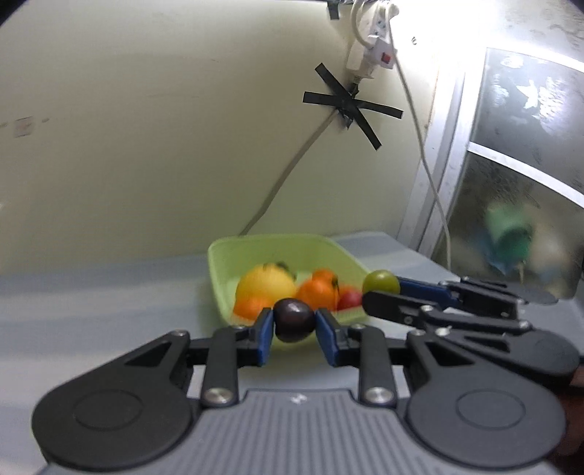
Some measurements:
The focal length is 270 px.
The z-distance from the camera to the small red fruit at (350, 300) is 10.1 inches.
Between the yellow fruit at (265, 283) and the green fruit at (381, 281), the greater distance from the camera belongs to the yellow fruit.
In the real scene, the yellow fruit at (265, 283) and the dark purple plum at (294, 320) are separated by 4.4 inches, point to point.
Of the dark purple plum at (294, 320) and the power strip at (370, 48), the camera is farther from the power strip.
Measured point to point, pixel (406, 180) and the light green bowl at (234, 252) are 17.1 inches apart.
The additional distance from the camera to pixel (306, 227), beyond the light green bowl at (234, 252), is 5.9 inches.
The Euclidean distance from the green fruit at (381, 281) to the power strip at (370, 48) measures 13.3 inches.
